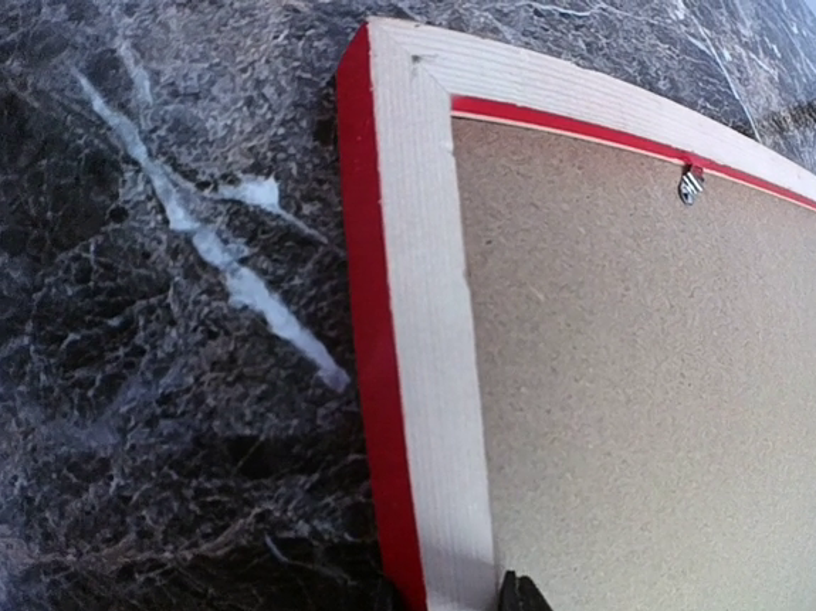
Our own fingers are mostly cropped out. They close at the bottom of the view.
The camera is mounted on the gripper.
- Could you tell me how far to the left or right the brown backing board at pixel 677,355 is from the fingers? Tell me briefly.
- 2.9 inches right, approximately.
- remaining end effector advance to the brown backing board at pixel 677,355? Tell me briefly.
- Looks like 2.5 inches.
- How big a vertical shift, in the gripper's own frame, aims the gripper at the brown backing board at pixel 677,355? Tell me briefly.
- About 1.0 inches up.
